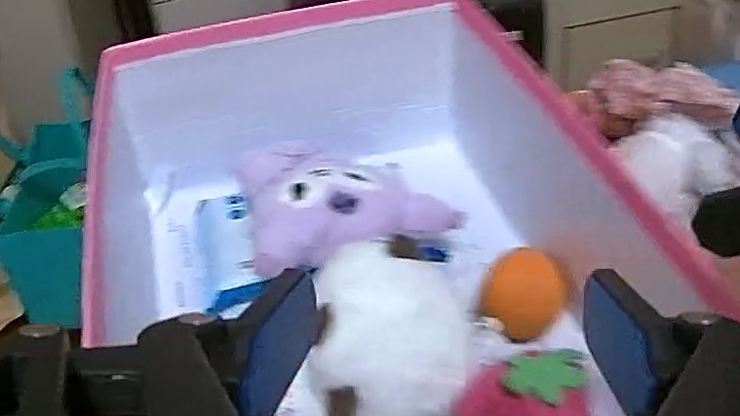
(1) Looking at the picture, what's the actual width of the orange ball?
Solution: ~4cm
(2) Compute the depth of the purple plush toy in camera coordinates.
Solution: ~34cm
